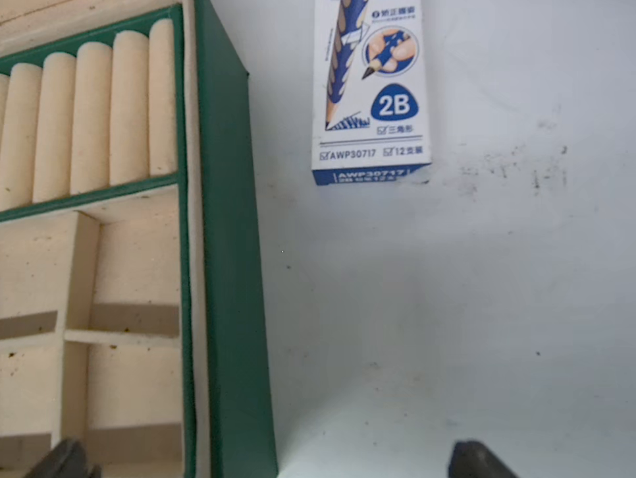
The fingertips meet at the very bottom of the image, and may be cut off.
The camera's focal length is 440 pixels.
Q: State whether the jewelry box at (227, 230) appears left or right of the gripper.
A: left
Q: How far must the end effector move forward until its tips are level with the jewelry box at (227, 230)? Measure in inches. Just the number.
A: 2.9
